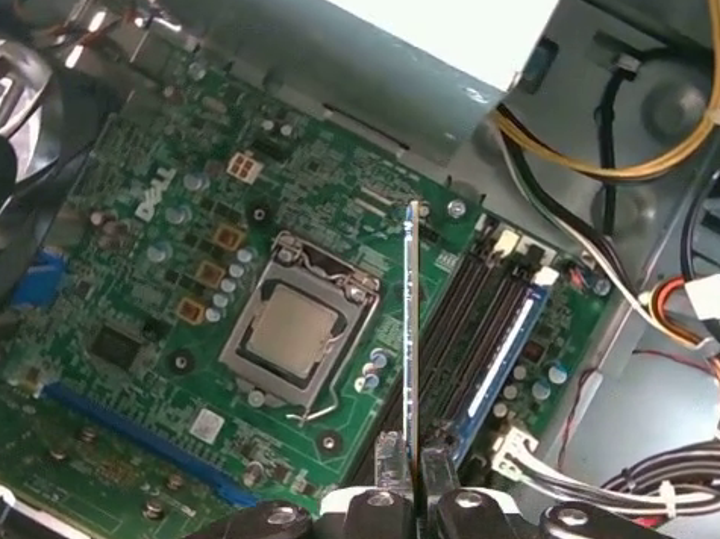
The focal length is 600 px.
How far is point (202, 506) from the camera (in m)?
0.240
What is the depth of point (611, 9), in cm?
27.5
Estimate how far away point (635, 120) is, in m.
0.278
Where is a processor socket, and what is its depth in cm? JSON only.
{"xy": [308, 311], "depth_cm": 26.3}
